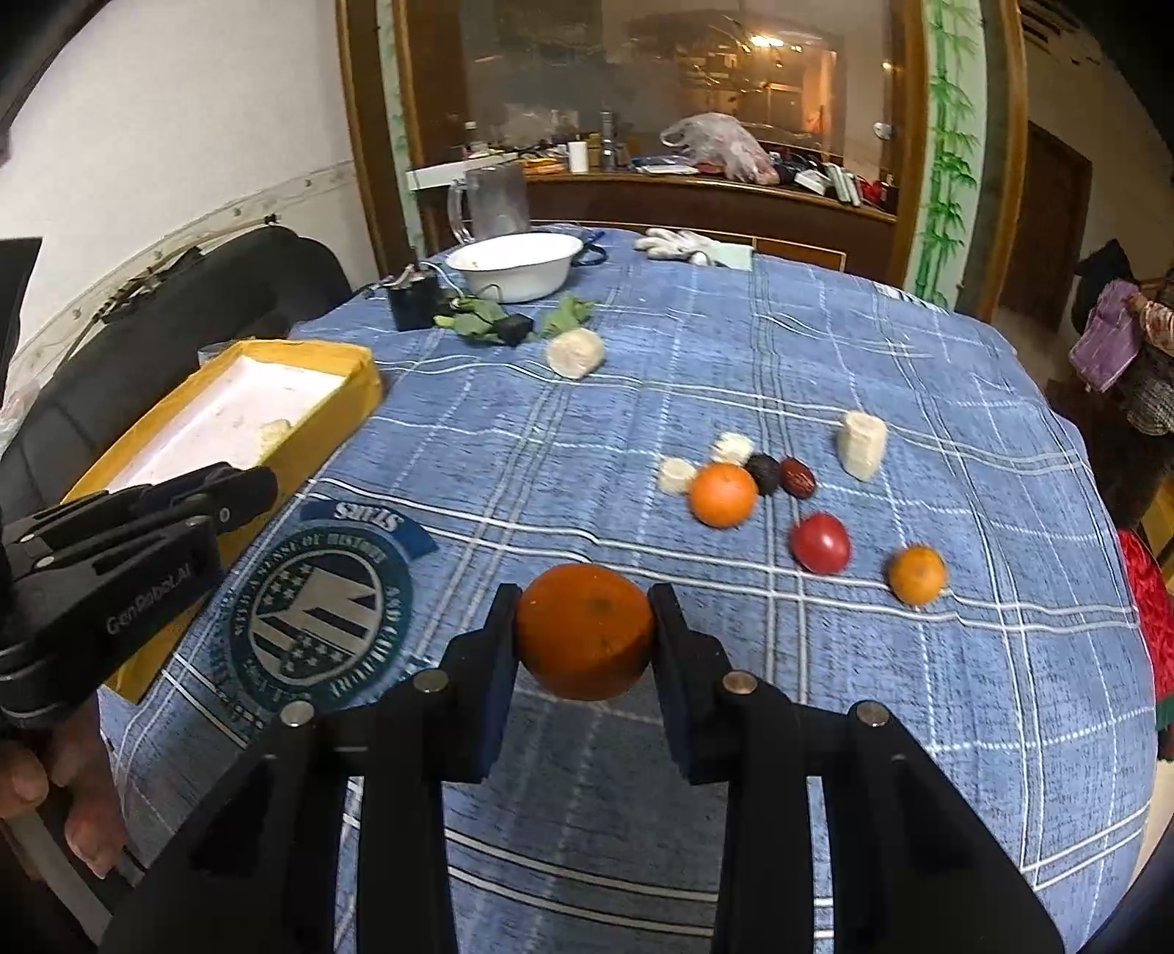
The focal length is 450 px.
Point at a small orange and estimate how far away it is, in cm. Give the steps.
Position in the image: (723, 492)
Opposite edges: (723, 462), (723, 528)
Apparent span = 528 − 462 = 66 px
Actual span ≈ 3.0 cm
Distance from the camera = focal length × actual span / apparent span = 450 × 3.0 / 66 = 20.5 cm
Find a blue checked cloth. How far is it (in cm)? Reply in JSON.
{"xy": [596, 856], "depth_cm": 11.2}
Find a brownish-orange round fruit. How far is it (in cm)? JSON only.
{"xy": [585, 627], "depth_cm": 9.4}
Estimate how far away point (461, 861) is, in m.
0.11
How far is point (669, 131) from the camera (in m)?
0.74
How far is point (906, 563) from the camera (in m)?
0.16
